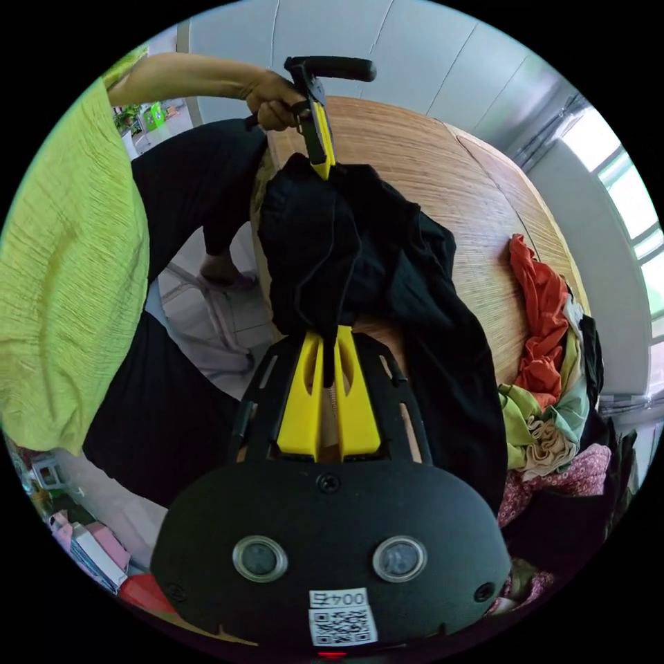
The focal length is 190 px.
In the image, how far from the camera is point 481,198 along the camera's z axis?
48.7 cm

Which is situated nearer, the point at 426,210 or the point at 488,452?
the point at 488,452

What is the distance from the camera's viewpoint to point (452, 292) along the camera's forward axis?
0.978 feet

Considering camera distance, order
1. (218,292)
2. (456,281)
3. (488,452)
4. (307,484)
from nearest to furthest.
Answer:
(307,484) < (488,452) < (456,281) < (218,292)

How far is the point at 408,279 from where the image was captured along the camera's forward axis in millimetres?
286

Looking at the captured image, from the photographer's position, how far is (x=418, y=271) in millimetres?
300

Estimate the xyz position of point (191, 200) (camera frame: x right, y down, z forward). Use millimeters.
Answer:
(-384, -372, 353)

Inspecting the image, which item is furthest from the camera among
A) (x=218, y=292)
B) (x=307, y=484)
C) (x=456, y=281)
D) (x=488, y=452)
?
(x=218, y=292)

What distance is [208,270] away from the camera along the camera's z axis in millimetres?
732

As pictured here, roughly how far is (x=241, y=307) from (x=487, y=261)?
1216 mm

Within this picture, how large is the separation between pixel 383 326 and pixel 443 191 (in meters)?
0.53

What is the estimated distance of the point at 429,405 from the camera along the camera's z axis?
12.60 inches

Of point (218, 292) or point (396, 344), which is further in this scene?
point (218, 292)

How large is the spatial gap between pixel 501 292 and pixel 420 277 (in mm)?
352

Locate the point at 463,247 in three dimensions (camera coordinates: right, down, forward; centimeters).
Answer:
(34.3, -24.2, 41.3)

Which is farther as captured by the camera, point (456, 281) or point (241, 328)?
point (241, 328)

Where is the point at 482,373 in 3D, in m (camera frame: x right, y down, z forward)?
(0.284, 0.066, 0.302)

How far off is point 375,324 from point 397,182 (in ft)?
1.41

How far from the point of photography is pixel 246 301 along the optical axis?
110.7 cm

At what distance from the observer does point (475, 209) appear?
46.3 centimetres

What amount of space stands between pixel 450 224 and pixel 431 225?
148 mm

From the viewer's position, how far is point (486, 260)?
0.43 meters

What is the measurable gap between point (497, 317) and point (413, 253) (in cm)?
33.0
